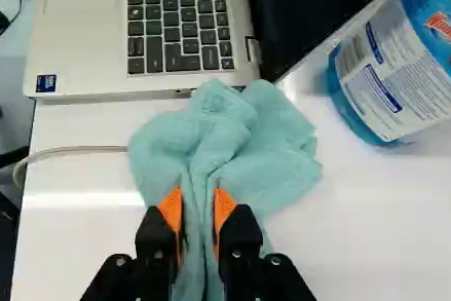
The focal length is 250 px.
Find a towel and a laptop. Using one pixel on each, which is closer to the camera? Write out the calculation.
Towel: at (245, 143), depth: about 20.0 cm
Laptop: at (142, 6), depth: about 25.1 cm
Depths: 20.0 < 25.1
Answer: towel
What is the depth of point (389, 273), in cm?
20.4
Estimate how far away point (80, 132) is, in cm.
22.9
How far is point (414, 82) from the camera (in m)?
0.164
